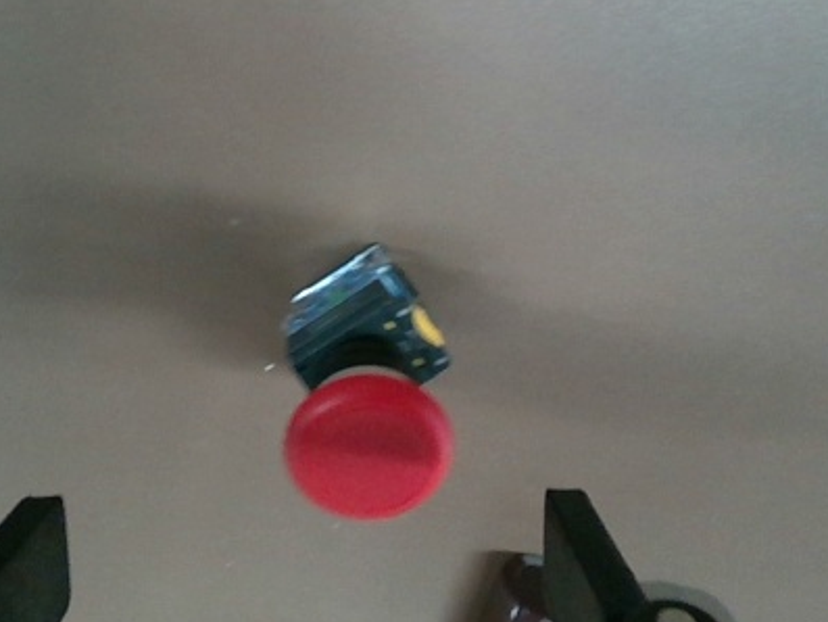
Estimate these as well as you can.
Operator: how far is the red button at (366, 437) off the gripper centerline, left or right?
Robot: 1.1 cm right.
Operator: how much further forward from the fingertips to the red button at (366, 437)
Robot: Around 1.7 cm to go.
